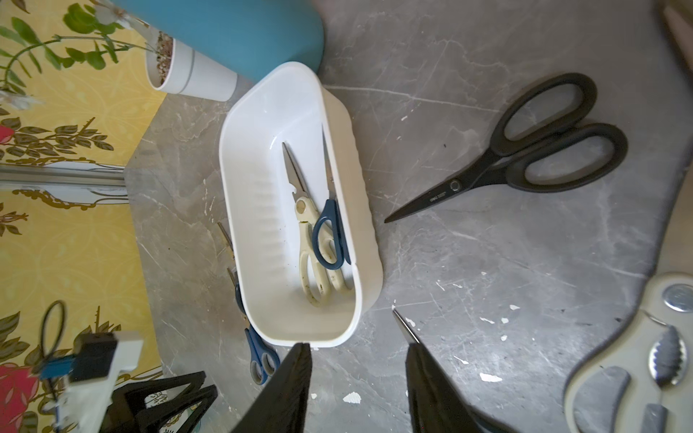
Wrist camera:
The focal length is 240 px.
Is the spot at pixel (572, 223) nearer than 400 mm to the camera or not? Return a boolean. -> true
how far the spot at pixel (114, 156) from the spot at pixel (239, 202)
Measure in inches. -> 23.1 in
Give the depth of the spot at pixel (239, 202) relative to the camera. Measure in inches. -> 11.5 in
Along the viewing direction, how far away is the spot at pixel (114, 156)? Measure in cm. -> 62.0 cm
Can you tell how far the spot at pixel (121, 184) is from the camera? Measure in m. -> 0.669 m
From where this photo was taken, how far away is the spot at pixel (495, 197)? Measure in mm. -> 197 mm
